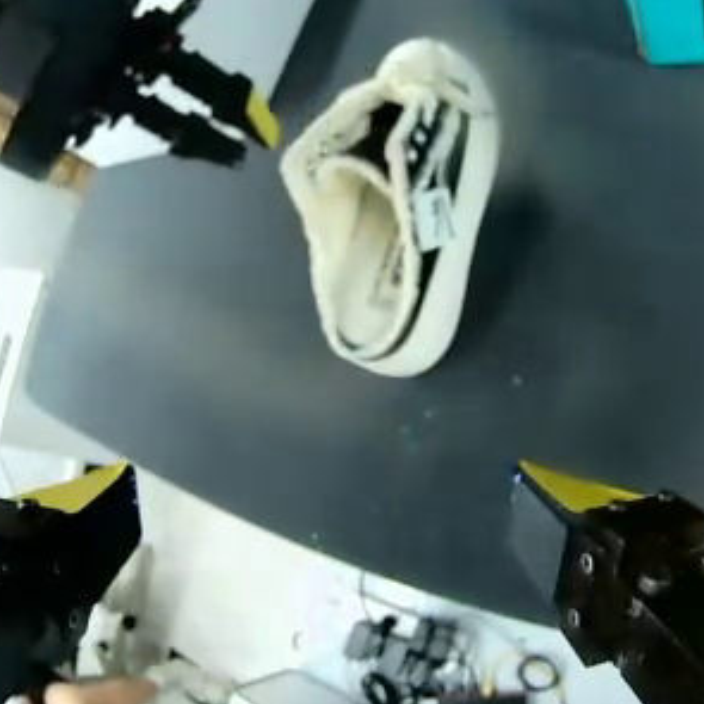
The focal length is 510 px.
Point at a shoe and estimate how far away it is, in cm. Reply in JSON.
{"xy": [425, 153], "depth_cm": 29.2}
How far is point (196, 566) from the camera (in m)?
1.313
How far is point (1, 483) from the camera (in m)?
1.347
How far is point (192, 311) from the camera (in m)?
0.485
